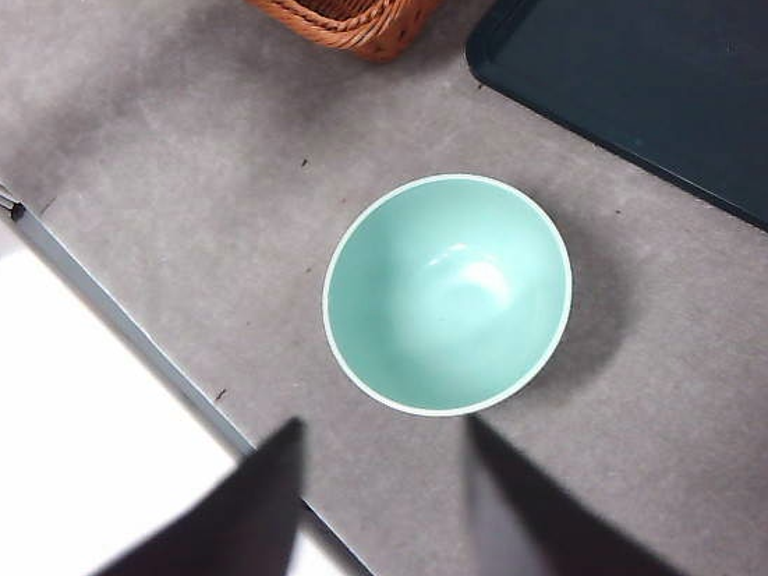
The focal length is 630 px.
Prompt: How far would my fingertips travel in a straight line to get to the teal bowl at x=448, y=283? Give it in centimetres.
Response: 23.2 cm

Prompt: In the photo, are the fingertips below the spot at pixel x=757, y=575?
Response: No

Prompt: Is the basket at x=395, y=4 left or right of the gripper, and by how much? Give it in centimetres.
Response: 0.8 cm to the right

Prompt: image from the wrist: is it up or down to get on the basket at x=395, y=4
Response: Up

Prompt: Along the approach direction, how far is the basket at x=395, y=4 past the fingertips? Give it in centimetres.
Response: 27.9 cm

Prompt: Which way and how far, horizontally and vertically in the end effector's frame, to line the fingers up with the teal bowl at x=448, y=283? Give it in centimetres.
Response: 3.7 cm to the right, 5.4 cm down

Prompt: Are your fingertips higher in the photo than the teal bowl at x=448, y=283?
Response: No

